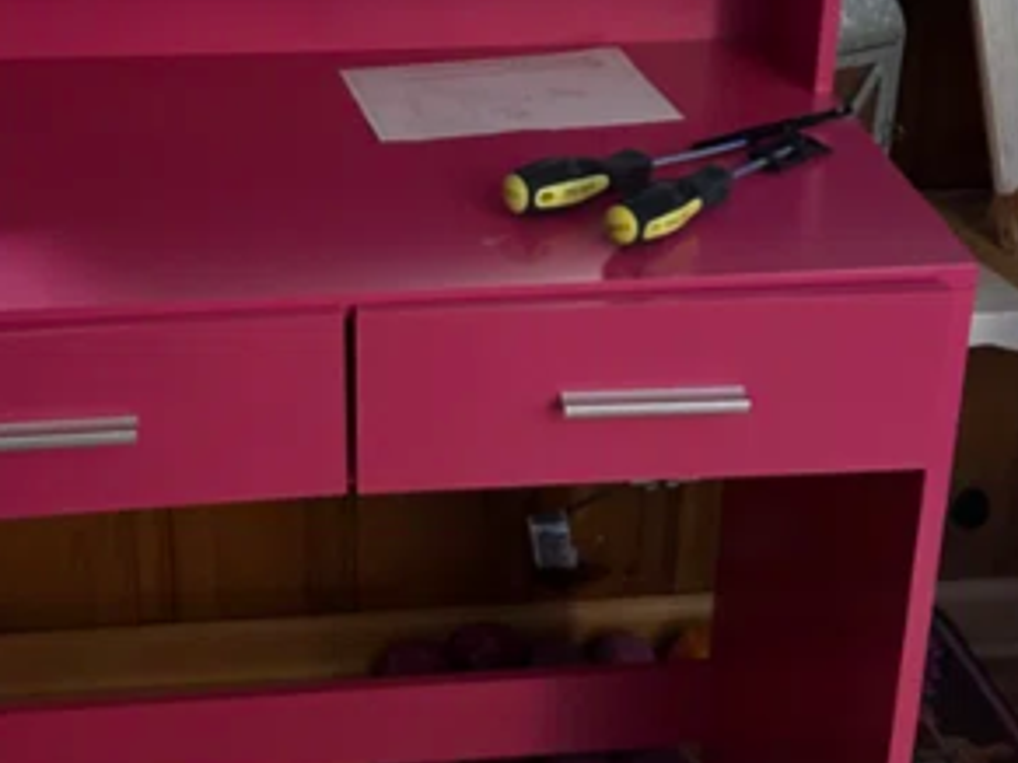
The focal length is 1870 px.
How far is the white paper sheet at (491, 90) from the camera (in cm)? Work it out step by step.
Opposite edges: (357, 107), (655, 86)
True size across the line of sight ~ 22.0 cm
Size in pixels = sqrt((655 - 357)**2 + (107 - 86)**2) = 299 px
Distance from the camera = focal length * true size / size in pixels = 1870 * 22.0 / 299 = 137.6 cm
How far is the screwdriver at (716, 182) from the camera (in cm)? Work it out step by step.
Opposite edges: (607, 237), (813, 134)
True size across the line of sight ~ 14.4 cm
Size in pixels = sqrt((813 - 607)**2 + (237 - 134)**2) = 230 px
Distance from the camera = focal length * true size / size in pixels = 1870 * 14.4 / 230 = 117.1 cm
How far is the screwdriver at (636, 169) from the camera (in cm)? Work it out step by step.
Opposite edges: (503, 178), (847, 115)
True size across the line of sight ~ 22.4 cm
Size in pixels = sqrt((847 - 503)**2 + (178 - 115)**2) = 350 px
Distance from the camera = focal length * true size / size in pixels = 1870 * 22.4 / 350 = 119.7 cm
